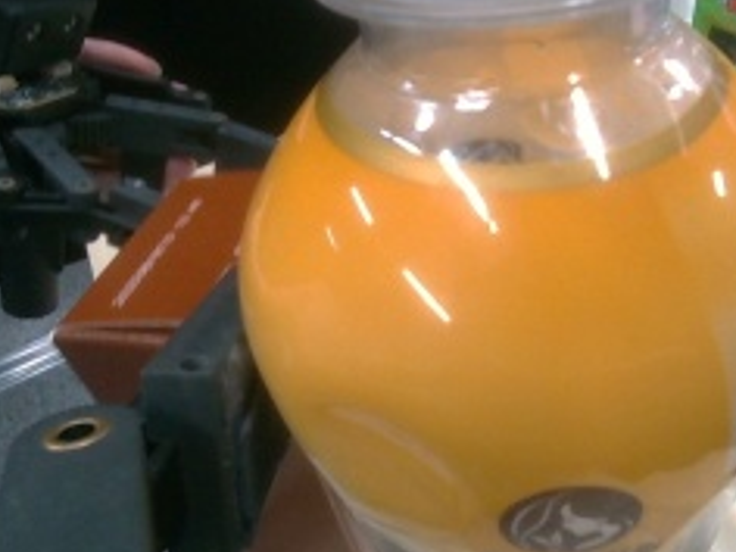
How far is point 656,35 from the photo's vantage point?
58mm

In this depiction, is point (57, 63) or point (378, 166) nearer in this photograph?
point (378, 166)

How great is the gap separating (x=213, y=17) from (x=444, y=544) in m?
1.03

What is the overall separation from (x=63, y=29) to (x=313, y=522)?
213mm

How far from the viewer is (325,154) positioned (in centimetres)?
6.8

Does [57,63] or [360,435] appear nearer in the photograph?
[360,435]

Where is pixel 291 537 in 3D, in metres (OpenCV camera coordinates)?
(-0.018, 0.064, 0.173)

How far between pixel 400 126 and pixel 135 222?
18.6cm

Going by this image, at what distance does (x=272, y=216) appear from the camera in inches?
2.82

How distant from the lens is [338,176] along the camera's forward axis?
0.215 feet

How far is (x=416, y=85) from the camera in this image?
0.199 feet

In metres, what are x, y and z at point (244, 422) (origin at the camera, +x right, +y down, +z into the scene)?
(-0.013, 0.016, 0.077)

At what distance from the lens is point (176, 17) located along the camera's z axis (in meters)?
0.98

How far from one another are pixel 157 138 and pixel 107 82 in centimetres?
3.5

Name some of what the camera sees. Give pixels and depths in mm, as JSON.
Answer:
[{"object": "bottle", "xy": [534, 294], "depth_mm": 56}]

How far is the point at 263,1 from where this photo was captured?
99.7 centimetres

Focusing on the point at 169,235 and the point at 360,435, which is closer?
the point at 360,435

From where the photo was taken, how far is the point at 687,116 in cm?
5.8
